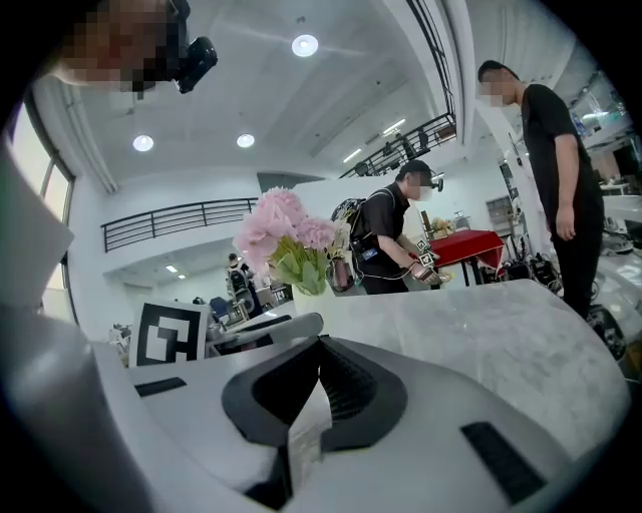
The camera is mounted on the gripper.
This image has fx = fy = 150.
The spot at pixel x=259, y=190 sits 496 centimeters from the camera.
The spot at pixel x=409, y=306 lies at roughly 44 centimeters from the camera.
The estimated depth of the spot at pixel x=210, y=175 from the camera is 389 centimeters.
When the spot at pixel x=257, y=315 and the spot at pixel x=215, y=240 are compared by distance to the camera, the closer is the spot at pixel x=257, y=315.
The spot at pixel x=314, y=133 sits 510 centimeters from the camera.
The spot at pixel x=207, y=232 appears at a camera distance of 356 centimeters.
